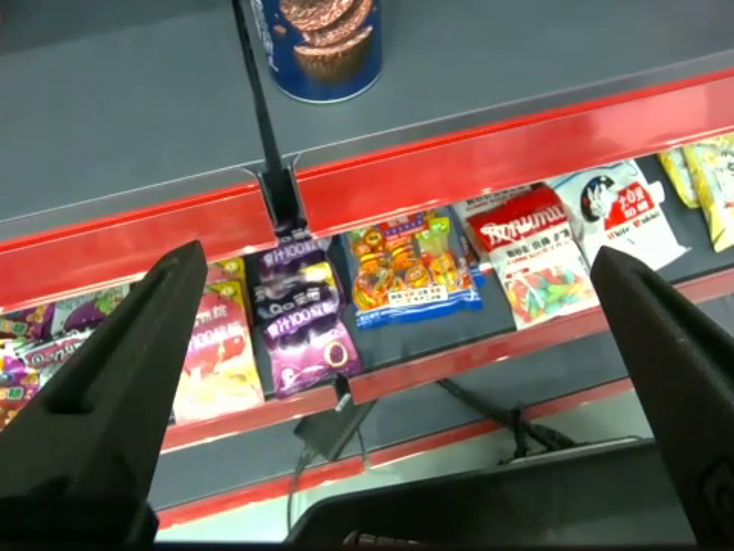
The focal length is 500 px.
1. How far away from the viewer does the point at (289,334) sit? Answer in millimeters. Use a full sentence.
The estimated depth of the point at (289,334) from the camera is 642 millimeters.
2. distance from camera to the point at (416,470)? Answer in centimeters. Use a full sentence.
The depth of the point at (416,470) is 99.8 centimeters.
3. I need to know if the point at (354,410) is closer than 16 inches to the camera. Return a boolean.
False
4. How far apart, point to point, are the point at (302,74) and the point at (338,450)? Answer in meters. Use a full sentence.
The Euclidean distance from the point at (302,74) to the point at (338,450) measures 0.828 meters.
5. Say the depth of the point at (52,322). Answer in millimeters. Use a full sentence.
Looking through the camera, the point at (52,322) is about 660 millimeters away.
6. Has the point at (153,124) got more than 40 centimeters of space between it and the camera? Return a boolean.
False
